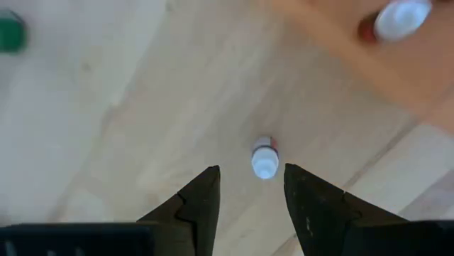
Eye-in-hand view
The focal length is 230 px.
Prompt: How much space is there between your fingertips and the white cap at x=402, y=16 in centimetres? Leave out the unit.
Response: 13.6

Prompt: sideways offset the green-capped bottle at x=13, y=35 vs gripper
I need it in centimetres. Leave out the unit. Count right as positive.
Response: -17.9

Prompt: How much approach distance remains between the fingertips and the green-capped bottle at x=13, y=35 in centimetres? Leave out the unit.
Response: 9.6

Prompt: How should the TCP move vertically in its camera image, up or down, to point straight at the green-capped bottle at x=13, y=35?
Response: up

